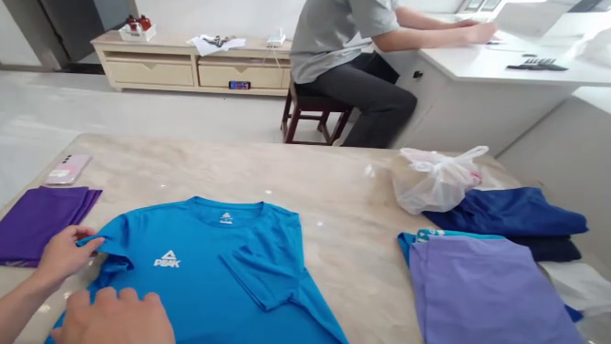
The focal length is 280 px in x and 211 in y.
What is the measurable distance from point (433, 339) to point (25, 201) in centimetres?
89.5

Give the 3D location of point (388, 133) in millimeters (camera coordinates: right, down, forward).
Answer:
(290, -189, 1137)

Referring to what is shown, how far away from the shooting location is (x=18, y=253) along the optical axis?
45.5 centimetres

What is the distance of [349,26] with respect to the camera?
107.9 centimetres

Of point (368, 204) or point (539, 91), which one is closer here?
point (368, 204)

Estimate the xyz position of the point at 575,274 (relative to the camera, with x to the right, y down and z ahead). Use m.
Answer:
(0.510, 0.265, 0.680)

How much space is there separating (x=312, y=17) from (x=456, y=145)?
2.632 ft

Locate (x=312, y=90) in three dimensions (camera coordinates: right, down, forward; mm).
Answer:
(22, -451, 1214)

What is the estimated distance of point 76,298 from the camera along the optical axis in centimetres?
23.3

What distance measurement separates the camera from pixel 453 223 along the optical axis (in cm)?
72.4

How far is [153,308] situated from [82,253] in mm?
267

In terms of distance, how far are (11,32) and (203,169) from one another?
2.456 m

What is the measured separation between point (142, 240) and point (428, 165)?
0.661m

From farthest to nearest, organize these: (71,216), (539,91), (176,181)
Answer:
(539,91)
(176,181)
(71,216)

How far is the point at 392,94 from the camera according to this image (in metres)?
1.087

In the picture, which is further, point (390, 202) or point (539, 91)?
point (539, 91)

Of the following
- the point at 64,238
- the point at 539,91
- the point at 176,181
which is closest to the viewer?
the point at 64,238

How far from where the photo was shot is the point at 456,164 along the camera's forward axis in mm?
720

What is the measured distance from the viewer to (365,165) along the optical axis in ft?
2.929

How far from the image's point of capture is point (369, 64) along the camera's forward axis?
1396 mm

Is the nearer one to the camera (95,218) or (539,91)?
(95,218)

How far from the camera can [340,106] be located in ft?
4.217

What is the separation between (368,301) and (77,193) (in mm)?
708
